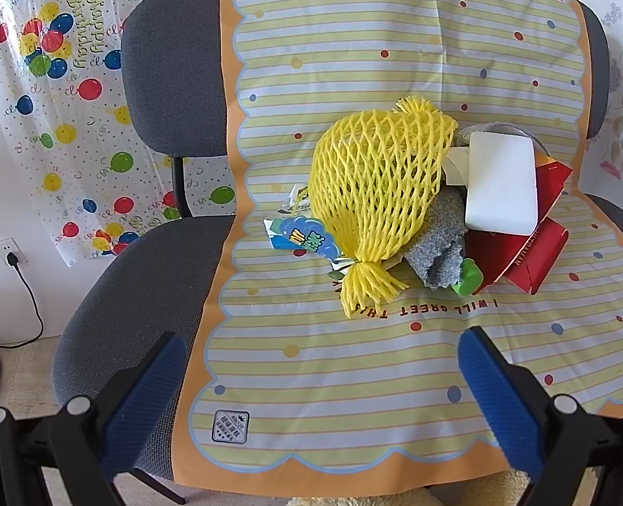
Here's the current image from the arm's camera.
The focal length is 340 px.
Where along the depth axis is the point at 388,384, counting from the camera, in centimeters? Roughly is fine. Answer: Its depth is about 25 cm.
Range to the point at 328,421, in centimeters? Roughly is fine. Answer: Looks like 24 cm.
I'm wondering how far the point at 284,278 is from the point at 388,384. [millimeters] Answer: Somewhere around 166 mm.
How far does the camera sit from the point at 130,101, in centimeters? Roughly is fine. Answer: I'd say 42 cm.
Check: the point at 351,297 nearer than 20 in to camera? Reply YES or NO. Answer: YES
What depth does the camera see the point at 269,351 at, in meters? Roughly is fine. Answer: Depth: 0.29 m.
